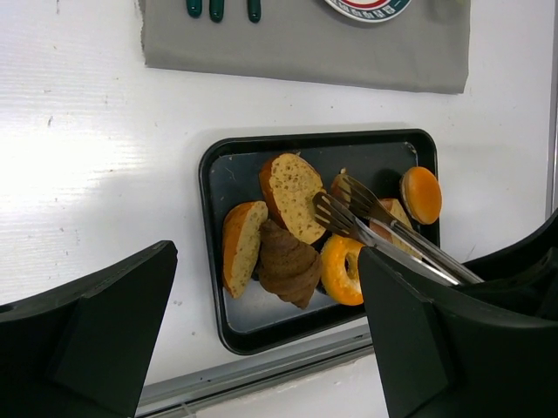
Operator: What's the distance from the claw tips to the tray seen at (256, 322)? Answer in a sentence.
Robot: The distance separating the tray seen at (256, 322) from the fingertips is 11.1 in.
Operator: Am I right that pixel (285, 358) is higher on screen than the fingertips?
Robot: No.
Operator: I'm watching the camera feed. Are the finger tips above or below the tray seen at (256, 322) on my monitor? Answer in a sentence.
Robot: The finger tips appear above the tray seen at (256, 322) in the picture.
